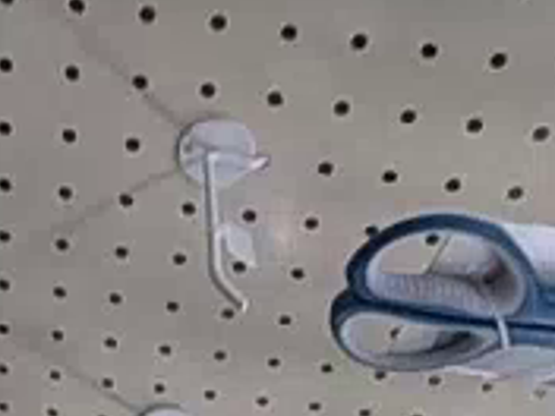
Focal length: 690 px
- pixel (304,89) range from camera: 30 cm
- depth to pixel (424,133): 31 cm
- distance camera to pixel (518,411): 40 cm
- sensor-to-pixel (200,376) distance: 37 cm
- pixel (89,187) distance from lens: 31 cm
